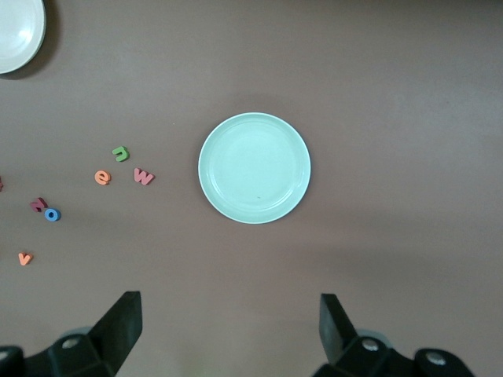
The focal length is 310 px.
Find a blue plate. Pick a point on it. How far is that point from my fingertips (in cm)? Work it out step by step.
Where the fingertips would meet: pixel (233, 300), depth ≈ 16.4 cm
Blue plate: pixel (254, 157), depth ≈ 55.6 cm
Forward = object depth - fingertip depth = 55.6 - 16.4 = 39.2 cm
Right of the fingertips ≈ 1.2 cm
Down from the fingertips ≈ -11.9 cm
Straight-line distance = sqrt(forward^2 + right^2 + down^2) = sqrt(39.2^2 + 1.2^2 + (-11.9)^2) = 41.0 cm
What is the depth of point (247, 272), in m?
0.602
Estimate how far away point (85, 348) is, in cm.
10.5
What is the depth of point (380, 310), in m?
0.607
